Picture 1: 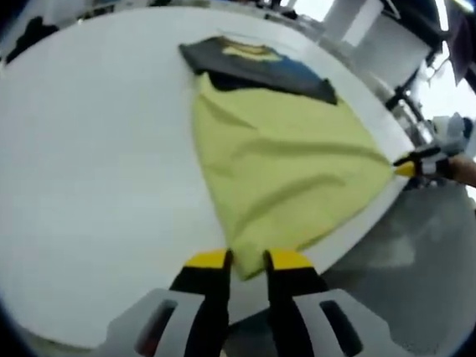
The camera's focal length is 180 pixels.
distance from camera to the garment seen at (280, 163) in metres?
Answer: 0.176 m
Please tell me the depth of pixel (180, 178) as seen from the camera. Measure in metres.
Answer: 0.142 m
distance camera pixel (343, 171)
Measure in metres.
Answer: 0.207 m
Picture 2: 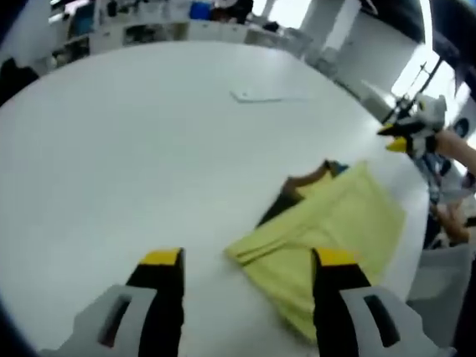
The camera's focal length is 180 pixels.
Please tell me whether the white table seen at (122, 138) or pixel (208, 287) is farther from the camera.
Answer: The white table seen at (122, 138)
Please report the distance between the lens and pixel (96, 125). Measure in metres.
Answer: 0.244 m
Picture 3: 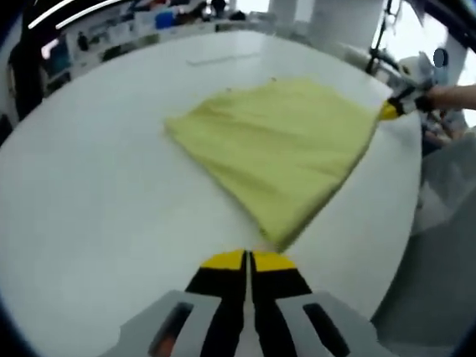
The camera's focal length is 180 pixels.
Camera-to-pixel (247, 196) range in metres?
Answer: 0.164 m
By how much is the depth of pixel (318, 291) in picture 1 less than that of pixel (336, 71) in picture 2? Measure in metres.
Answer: 2.528 m
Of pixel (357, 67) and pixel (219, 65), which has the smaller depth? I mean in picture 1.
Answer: Pixel (219, 65)
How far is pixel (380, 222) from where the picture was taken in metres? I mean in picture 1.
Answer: 0.195 m
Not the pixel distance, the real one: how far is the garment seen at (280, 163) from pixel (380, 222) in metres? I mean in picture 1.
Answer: 0.186 m
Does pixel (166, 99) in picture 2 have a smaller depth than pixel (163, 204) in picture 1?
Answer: No
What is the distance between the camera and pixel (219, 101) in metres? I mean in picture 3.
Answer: 0.249 m
